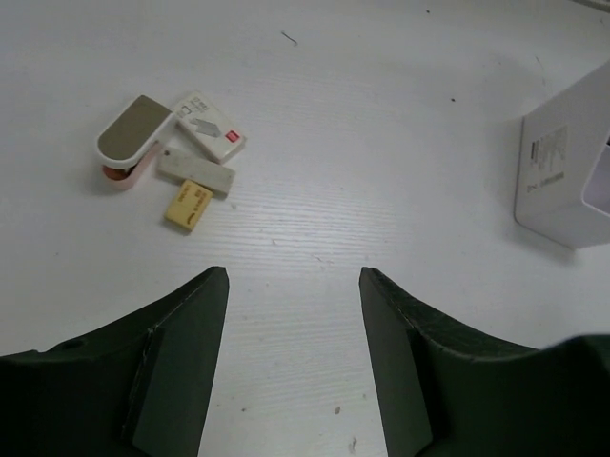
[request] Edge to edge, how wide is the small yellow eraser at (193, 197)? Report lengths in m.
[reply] Just about 0.021 meters.
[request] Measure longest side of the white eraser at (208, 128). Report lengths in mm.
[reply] That's around 56 millimeters.
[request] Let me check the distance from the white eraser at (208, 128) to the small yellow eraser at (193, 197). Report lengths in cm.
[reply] Just about 5.6 centimeters.
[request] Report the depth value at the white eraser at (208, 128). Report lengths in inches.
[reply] Somewhere near 11.1 inches.
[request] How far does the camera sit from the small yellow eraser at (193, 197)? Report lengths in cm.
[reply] Depth: 26.9 centimeters.
